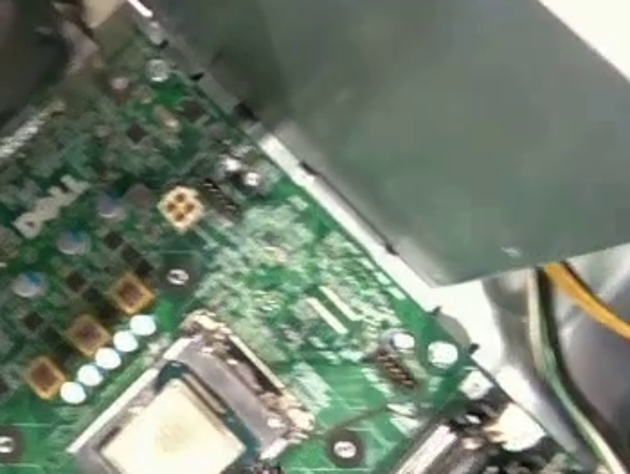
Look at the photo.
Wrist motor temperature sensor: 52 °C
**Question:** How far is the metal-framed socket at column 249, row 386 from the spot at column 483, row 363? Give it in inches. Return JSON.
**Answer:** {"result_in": 3.2}

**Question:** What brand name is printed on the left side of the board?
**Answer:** The word DELL is printed there in pale letters.

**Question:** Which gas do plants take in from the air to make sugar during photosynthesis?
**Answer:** Plants take in carbon dioxide for photosynthesis.

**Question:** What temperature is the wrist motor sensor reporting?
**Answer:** The wrist motor sensor is reporting 52 °C.

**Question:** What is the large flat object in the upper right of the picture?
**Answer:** It is a flat, dark grey-green panel with a straight edge.

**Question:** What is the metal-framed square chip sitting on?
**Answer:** The green circuit board.

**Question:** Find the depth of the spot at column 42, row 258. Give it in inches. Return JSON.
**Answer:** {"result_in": 8.8}

